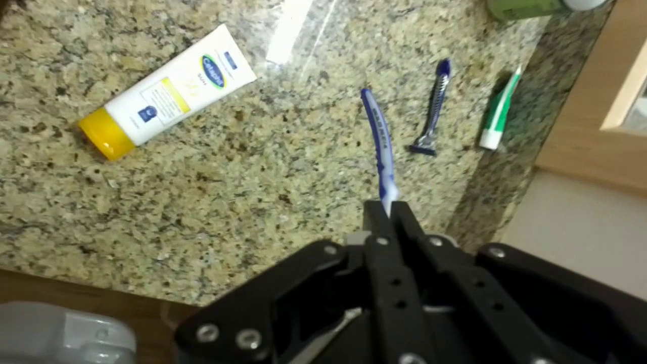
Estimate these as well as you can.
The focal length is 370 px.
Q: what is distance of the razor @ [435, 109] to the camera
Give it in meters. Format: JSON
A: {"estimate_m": 0.487}
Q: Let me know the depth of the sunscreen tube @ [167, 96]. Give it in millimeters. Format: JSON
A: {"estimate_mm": 346}
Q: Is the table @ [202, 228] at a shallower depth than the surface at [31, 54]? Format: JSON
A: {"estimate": false}
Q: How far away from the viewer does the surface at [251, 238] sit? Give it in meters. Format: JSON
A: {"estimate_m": 0.447}
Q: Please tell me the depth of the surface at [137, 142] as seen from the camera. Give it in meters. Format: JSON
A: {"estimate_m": 0.348}
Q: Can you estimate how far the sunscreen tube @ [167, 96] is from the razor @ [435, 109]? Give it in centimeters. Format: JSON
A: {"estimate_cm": 32.6}
